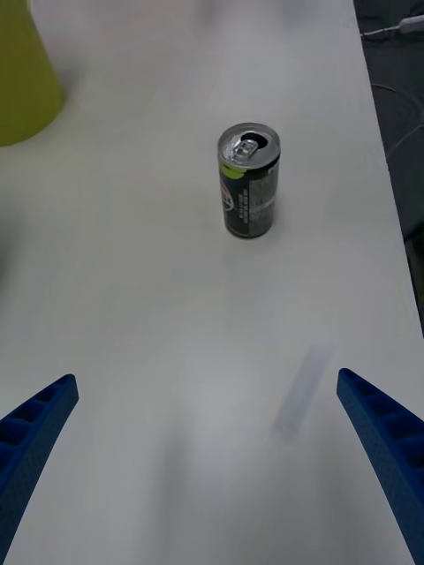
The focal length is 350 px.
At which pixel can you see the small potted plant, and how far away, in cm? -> The camera can't see the small potted plant from here.
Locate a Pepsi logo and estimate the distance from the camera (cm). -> There isn't a Pepsi logo in this view.
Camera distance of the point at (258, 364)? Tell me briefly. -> Close to 30.5 centimetres.
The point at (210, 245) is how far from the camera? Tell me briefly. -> About 36.5 centimetres from the camera.
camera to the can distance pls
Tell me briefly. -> That's 28.6 centimetres.
